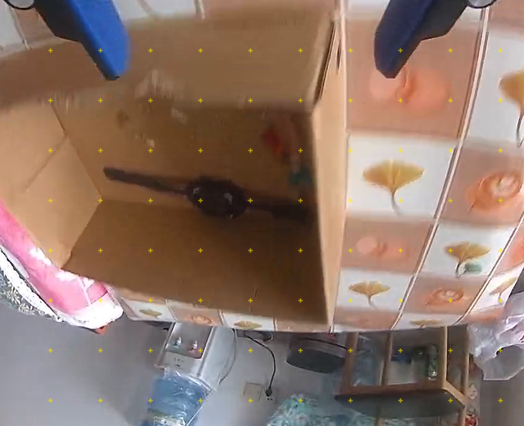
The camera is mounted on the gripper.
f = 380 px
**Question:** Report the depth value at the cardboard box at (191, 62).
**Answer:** 19.2 centimeters

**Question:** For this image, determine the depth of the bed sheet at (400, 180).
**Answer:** 32.5 centimeters

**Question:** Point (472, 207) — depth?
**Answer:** 32.5 centimeters

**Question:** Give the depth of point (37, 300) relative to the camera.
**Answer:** 75.3 centimeters

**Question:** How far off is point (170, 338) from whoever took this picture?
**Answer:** 190.7 centimeters

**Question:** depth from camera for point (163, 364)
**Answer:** 179.5 centimeters

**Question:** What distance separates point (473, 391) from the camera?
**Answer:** 141.6 centimeters

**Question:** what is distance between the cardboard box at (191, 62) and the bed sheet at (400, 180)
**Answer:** 21.7 centimeters

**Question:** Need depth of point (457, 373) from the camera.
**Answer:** 141.7 centimeters

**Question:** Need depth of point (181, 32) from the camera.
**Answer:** 23.1 centimeters

